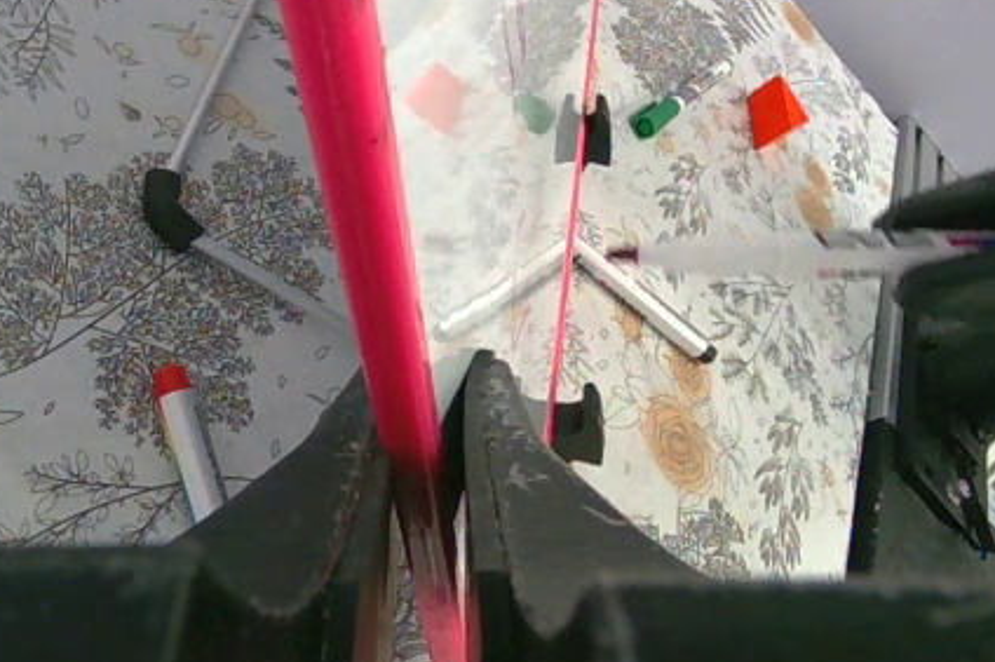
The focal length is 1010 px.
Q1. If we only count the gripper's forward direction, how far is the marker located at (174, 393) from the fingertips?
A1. 6.1 cm

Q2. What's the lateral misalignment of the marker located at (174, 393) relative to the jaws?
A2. 6.7 cm left

